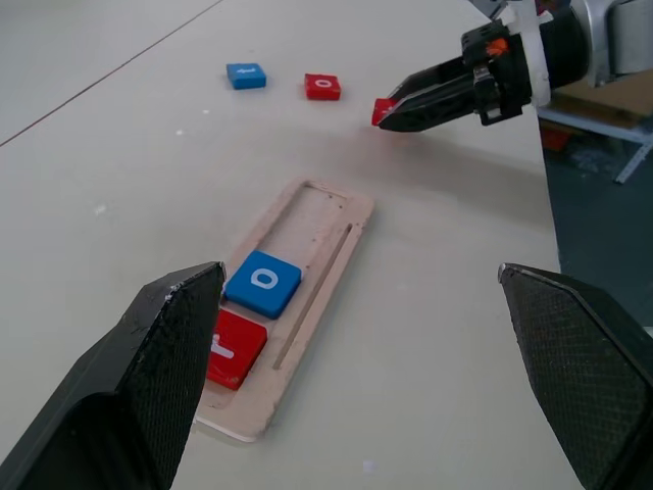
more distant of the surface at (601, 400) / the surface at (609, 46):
the surface at (609, 46)
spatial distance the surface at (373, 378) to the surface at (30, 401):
0.16 m
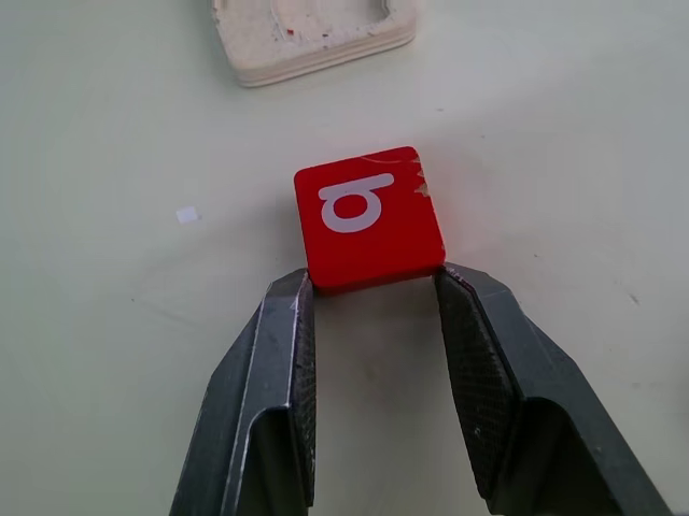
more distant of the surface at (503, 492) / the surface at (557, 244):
the surface at (557, 244)
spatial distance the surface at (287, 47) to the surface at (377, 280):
0.09 m
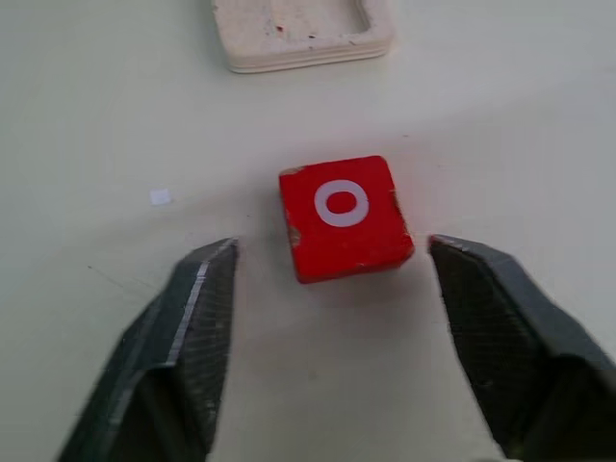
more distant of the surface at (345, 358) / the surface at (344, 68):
the surface at (344, 68)
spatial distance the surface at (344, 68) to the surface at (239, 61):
0.04 m
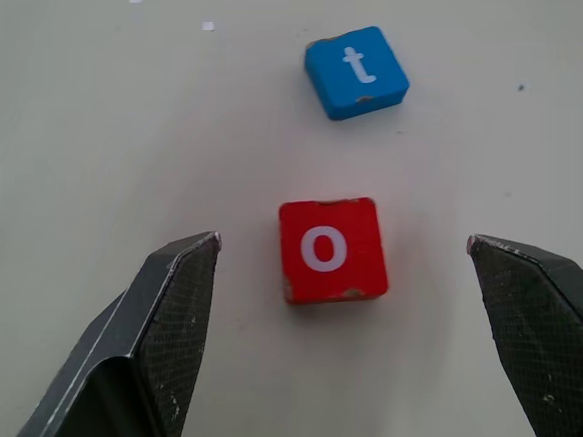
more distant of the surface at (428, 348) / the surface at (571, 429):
the surface at (428, 348)
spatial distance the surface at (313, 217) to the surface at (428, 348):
0.05 m
